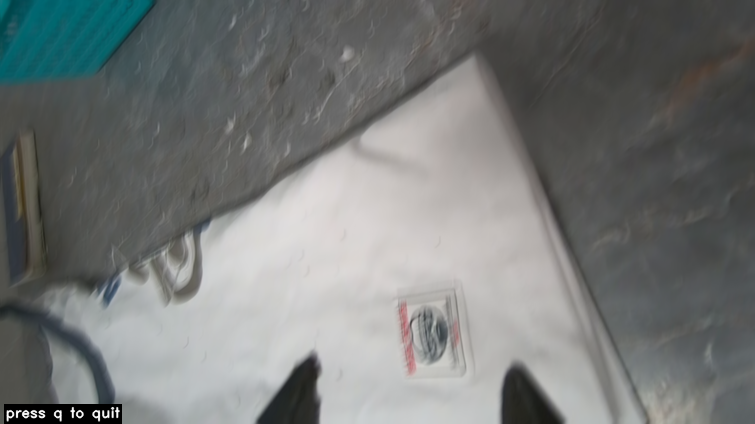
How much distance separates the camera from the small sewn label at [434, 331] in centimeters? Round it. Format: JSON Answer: {"estimate_cm": 20}
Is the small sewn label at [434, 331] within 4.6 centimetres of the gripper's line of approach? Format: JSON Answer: {"estimate": false}
